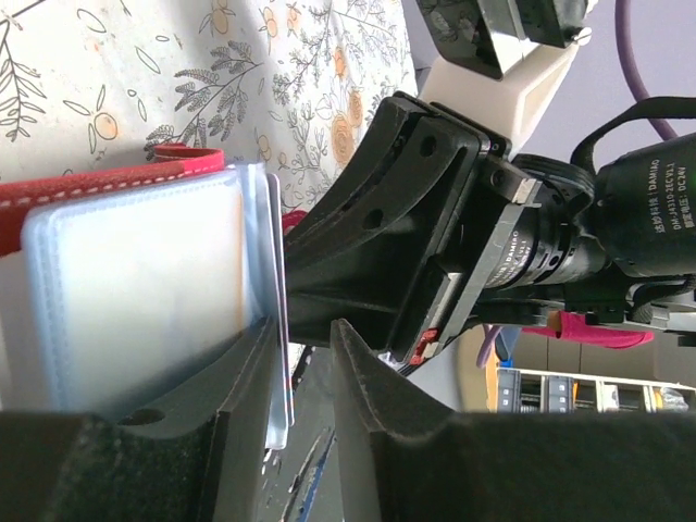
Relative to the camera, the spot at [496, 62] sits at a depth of 173 millimetres.
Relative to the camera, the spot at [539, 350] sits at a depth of 4406 millimetres.
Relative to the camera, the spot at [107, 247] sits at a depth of 89 millimetres.
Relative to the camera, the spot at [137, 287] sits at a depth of 98 millimetres.
